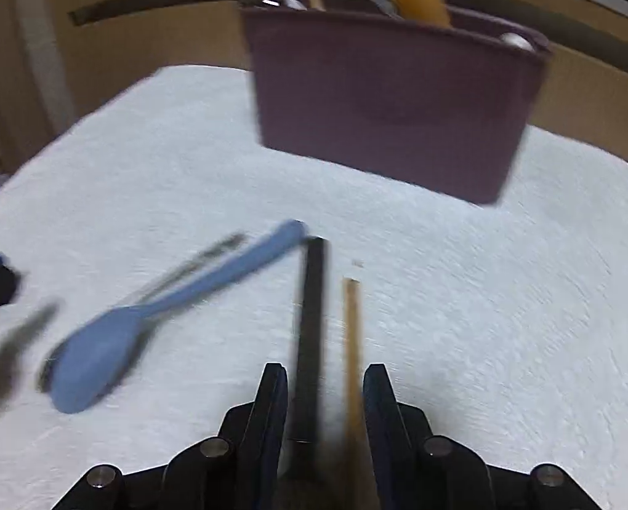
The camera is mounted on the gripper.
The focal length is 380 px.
Estimate depth: the surface at (71, 5). Roughly is fine. Answer in a sentence. Answer: Along the camera's viewing axis, the surface at (71, 5) is 40 centimetres out.
between the surface at (146, 273) and the surface at (225, 394) which is further from camera
Answer in a sentence. Answer: Between the surface at (225, 394) and the surface at (146, 273), the one that lies farther from the camera is the surface at (146, 273).
Please estimate how far the surface at (497, 304) lies from the surface at (257, 322). Roughly is fine. Reply in plain English. Answer: Straight-line distance, the surface at (497, 304) to the surface at (257, 322): 12 centimetres.
